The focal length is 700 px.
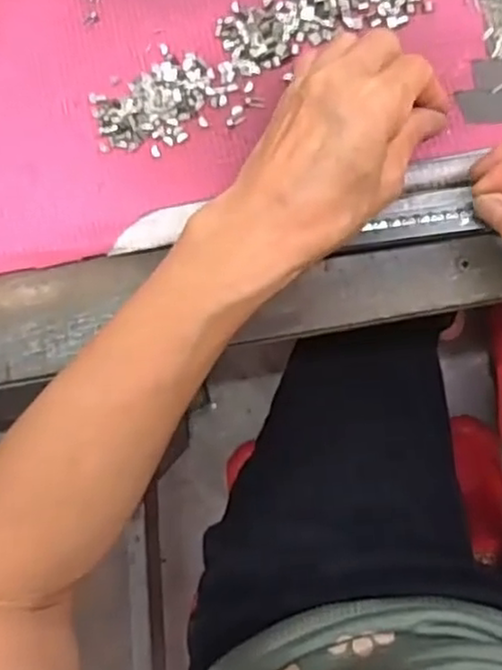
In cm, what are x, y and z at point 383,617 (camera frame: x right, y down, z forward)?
(8.2, 16.9, 44.9)

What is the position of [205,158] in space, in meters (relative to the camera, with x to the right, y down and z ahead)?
(-0.025, -0.096, 0.371)

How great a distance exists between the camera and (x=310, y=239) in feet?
0.972

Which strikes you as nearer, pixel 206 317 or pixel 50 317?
pixel 206 317

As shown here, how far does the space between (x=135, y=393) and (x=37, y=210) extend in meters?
0.138

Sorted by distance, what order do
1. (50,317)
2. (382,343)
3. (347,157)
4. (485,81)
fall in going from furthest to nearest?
(382,343) → (50,317) → (485,81) → (347,157)

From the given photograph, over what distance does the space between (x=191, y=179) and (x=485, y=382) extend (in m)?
0.772

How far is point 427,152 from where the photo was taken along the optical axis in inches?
13.96

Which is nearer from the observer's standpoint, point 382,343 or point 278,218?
point 278,218

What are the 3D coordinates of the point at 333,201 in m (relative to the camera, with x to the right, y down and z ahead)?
(0.036, -0.058, 0.293)

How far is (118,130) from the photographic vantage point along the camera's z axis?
0.373 metres

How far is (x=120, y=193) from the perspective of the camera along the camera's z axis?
37.7 centimetres

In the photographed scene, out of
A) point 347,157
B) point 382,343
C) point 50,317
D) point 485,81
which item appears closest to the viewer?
point 347,157

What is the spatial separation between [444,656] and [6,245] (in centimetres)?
32.9

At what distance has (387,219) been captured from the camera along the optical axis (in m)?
0.340

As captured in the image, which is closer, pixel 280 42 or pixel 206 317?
pixel 206 317

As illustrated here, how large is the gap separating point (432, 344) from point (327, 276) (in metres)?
0.288

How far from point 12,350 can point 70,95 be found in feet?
0.473

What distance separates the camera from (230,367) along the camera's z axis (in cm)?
107.0

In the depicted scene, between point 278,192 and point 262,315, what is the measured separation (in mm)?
95

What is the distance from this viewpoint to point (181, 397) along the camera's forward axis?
0.317 metres

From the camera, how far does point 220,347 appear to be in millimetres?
312

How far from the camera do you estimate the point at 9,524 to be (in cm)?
31.5
